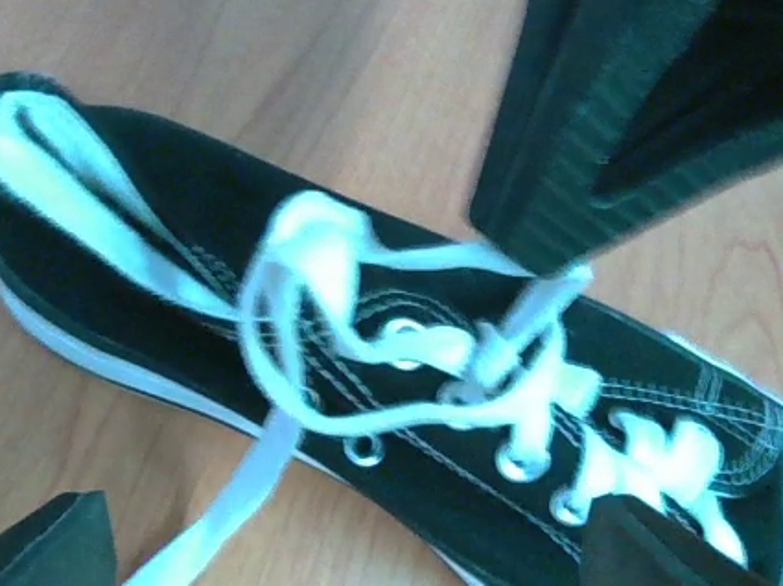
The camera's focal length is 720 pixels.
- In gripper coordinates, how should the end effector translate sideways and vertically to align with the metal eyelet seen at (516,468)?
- 3.3 cm to the right, 2.3 cm down
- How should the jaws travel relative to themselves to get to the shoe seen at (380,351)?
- 0.6 cm to the right, 0.3 cm up, 4.4 cm forward
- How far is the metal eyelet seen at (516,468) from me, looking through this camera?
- ~14.3 cm
